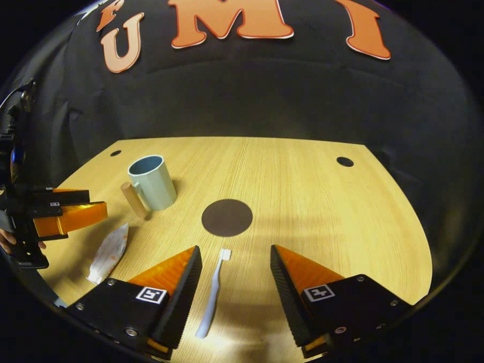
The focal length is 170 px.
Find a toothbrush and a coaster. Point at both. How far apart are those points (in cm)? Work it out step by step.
Toothbrush: pixel (213, 293), depth ≈ 17.4 cm
Coaster: pixel (227, 218), depth ≈ 29.2 cm
Offset across the image ≈ 9.1 cm
Depth offset = 29.2 - 17.4 = 11.8 cm
Straight-line distance = sqrt(offset across the image^2 + depth offset^2) = sqrt(9.1^2 + 11.8^2) = 14.9 cm
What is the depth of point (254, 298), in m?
0.17
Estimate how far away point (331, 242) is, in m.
0.23
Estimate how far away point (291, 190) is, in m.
0.35
